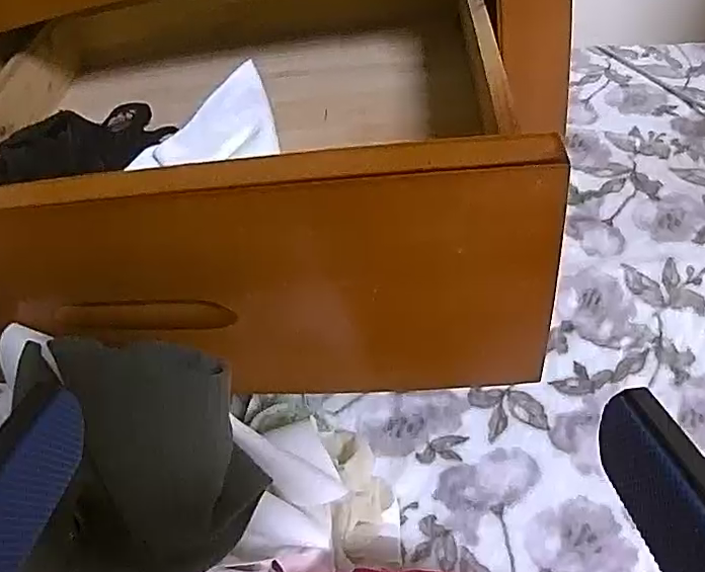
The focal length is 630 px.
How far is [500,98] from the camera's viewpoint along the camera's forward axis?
0.286m

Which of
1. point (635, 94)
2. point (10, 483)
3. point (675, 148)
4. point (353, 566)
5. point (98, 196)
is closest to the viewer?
point (10, 483)

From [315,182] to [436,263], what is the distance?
61 millimetres

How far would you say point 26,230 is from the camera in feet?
0.804

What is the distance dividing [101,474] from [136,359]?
53mm

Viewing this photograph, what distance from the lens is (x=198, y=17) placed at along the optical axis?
1.573 feet

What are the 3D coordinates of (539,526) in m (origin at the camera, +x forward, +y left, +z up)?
(0.376, -0.122, -0.161)

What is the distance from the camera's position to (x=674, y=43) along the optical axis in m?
0.709

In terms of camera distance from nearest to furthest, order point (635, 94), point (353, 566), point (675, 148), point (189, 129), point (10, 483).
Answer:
1. point (10, 483)
2. point (353, 566)
3. point (189, 129)
4. point (675, 148)
5. point (635, 94)

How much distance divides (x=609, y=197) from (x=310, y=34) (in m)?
0.310

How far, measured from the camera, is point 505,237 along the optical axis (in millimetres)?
231

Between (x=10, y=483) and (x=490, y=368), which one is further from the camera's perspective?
(x=490, y=368)

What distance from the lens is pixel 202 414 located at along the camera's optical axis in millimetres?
245

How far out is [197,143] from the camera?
0.380 metres

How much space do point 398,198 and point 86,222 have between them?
0.127 m

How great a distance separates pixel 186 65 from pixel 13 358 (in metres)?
0.297

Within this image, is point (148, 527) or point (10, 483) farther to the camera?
point (148, 527)

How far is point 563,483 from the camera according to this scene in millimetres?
392

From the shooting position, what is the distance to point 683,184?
0.536 metres

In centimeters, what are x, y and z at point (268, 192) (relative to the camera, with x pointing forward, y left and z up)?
(22.1, 3.0, 3.3)

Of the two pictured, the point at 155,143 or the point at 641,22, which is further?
the point at 641,22

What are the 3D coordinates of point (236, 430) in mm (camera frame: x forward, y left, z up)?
(278, 52, -67)

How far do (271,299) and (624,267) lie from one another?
347 mm
